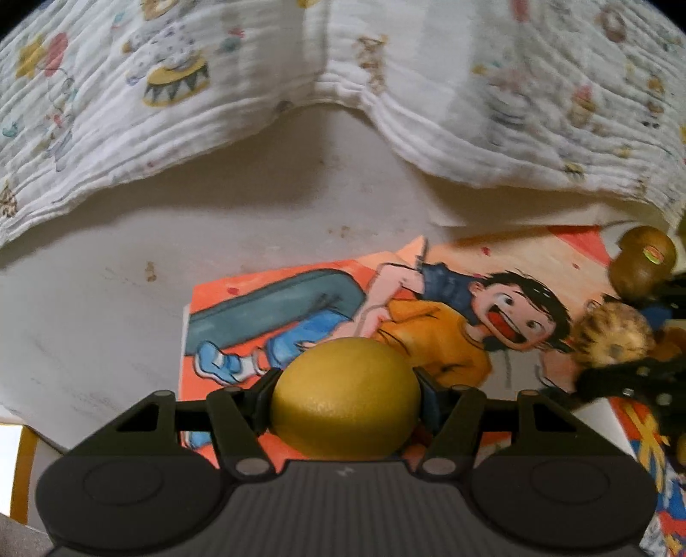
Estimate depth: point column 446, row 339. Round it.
18 cm.
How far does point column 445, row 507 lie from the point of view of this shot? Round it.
4 cm.
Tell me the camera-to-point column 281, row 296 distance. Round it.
21 cm.
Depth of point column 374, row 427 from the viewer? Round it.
11 cm.
